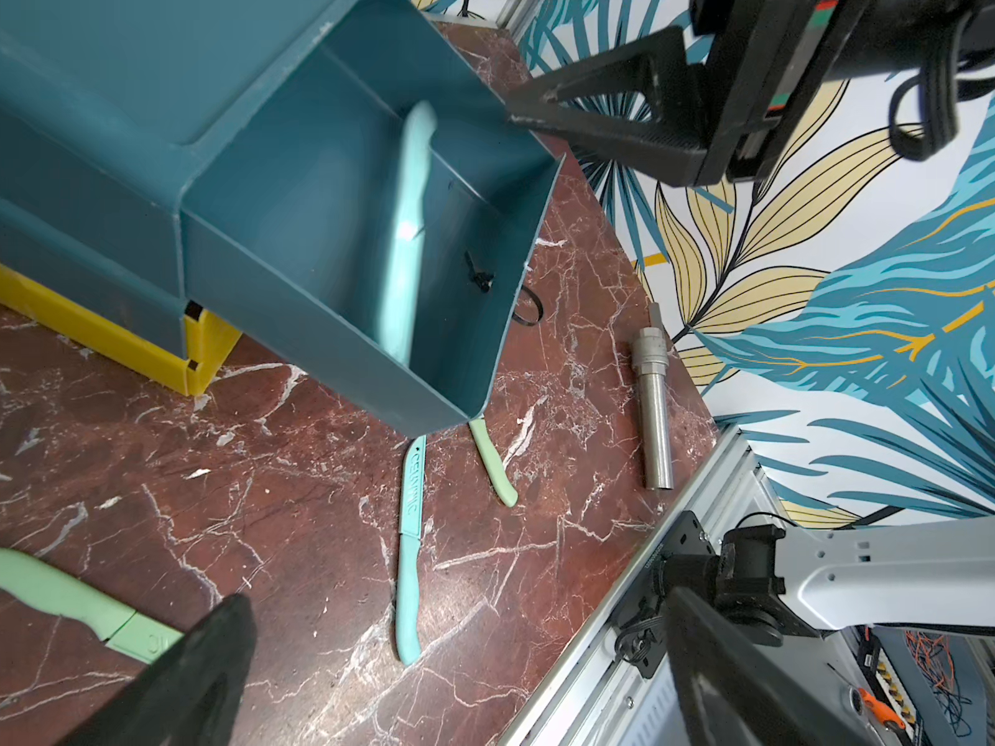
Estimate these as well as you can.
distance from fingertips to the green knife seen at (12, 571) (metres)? 0.288m
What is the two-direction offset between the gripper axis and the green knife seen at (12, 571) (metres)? 0.248m left / 0.110m down
